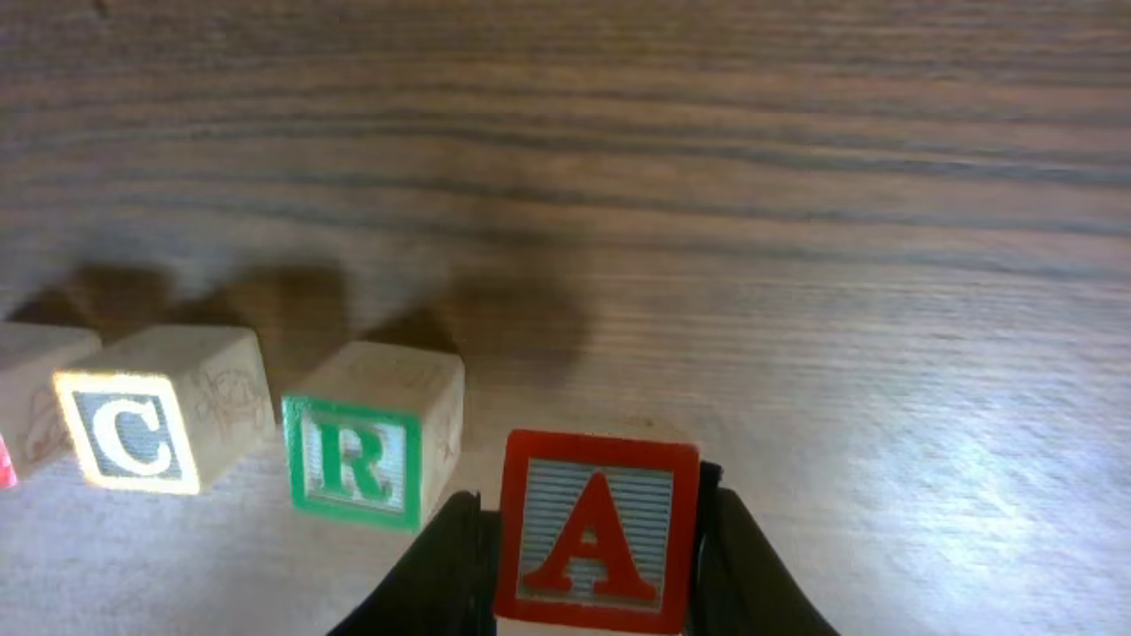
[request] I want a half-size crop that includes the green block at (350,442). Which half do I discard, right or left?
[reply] right
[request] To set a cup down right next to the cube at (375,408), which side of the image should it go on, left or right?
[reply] left
